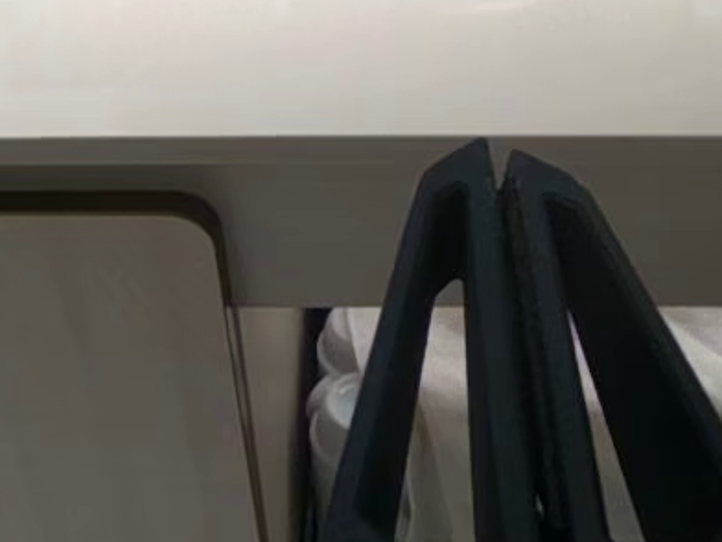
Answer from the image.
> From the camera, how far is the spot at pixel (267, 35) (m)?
0.532
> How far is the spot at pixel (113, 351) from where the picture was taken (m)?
0.552
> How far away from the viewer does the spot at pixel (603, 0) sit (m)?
0.546
